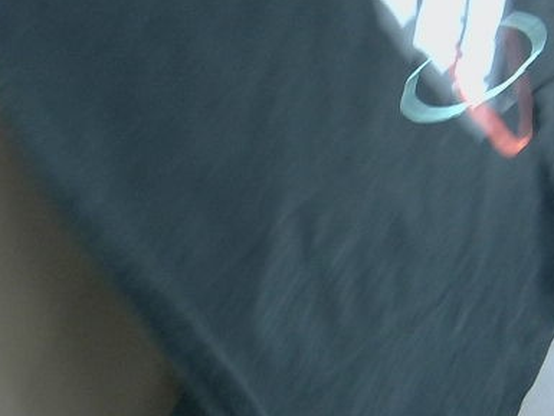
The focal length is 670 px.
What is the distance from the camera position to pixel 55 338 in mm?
307

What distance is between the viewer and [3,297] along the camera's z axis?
0.295 metres

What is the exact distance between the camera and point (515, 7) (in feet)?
1.573

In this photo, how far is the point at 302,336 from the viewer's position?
1.181 feet
